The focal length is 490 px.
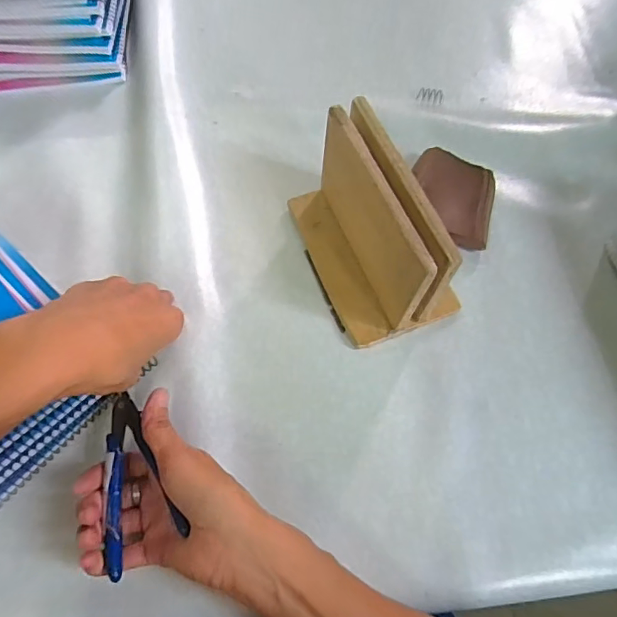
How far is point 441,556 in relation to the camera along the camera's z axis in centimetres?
34.5

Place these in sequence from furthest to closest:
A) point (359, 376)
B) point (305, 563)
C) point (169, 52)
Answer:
point (169, 52) > point (359, 376) > point (305, 563)

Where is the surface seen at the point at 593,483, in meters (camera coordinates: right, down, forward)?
(0.217, 0.133, 0.370)

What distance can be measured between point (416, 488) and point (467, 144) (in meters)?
0.34

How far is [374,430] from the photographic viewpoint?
0.38 meters

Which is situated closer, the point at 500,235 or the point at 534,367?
the point at 534,367

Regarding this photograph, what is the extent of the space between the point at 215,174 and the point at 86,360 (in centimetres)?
28.0

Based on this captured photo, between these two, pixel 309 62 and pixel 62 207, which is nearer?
pixel 62 207

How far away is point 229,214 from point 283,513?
10.58 inches

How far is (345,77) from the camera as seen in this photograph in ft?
1.77

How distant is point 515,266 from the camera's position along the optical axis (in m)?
0.45

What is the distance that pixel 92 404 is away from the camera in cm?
36.5

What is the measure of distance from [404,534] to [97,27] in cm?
53.8

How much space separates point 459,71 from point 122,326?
47.7cm

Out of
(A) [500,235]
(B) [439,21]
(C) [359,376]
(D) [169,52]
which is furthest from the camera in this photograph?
(B) [439,21]

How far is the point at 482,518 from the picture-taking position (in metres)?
0.36

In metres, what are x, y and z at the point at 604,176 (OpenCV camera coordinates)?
(0.295, -0.131, 0.483)

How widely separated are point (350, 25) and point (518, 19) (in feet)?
0.69

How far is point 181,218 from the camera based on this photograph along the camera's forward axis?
0.46 meters

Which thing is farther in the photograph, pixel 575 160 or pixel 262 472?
pixel 575 160

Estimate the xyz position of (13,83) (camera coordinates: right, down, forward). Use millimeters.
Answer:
(-314, -239, 516)

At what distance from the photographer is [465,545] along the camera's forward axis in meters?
0.35

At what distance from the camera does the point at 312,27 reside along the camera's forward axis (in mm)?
578
